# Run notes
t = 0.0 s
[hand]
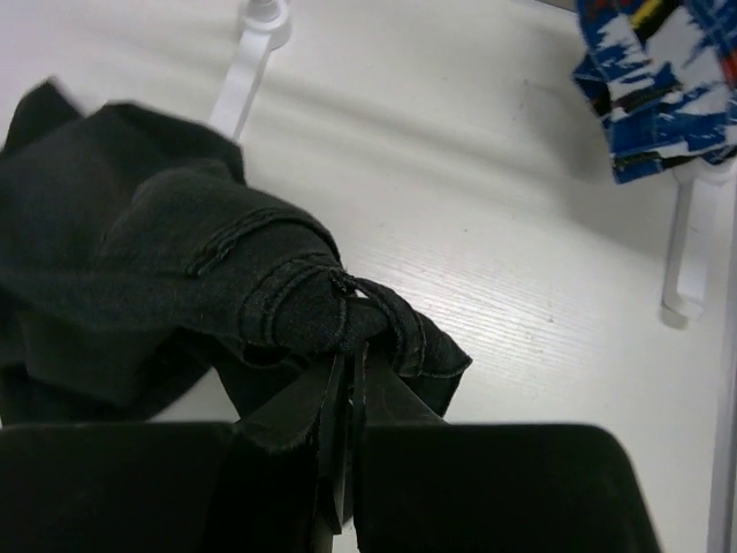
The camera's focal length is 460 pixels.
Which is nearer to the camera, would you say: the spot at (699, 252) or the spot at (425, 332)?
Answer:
spot at (425, 332)
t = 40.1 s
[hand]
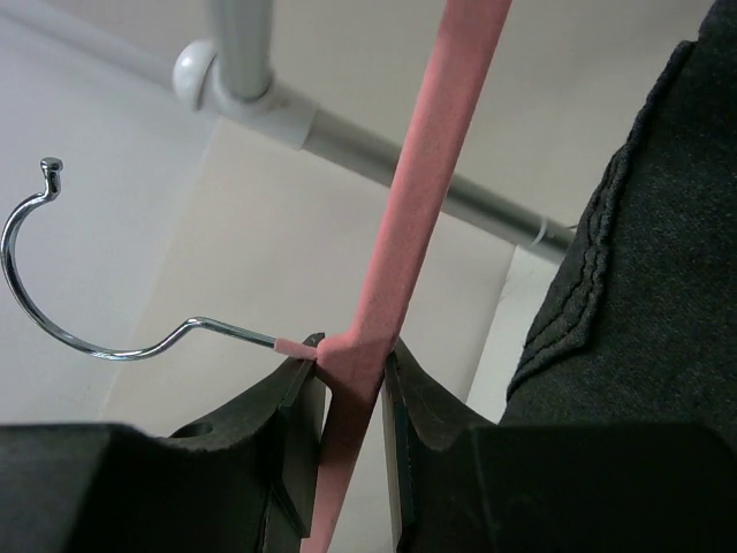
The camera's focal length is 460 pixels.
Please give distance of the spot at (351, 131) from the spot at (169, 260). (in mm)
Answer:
606
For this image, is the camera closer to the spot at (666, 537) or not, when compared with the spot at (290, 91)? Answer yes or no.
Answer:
yes
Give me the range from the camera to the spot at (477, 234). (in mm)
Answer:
827
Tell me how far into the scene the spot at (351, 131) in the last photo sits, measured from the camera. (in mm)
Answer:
214
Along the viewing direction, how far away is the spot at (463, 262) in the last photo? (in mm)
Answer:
827
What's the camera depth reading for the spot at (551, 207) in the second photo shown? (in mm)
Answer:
691
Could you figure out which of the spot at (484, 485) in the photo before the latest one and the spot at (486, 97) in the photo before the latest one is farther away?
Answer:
spot at (486, 97) in the photo before the latest one
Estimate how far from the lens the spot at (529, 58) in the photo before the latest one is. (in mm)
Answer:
541
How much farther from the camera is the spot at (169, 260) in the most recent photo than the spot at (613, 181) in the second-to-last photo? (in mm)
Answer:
229
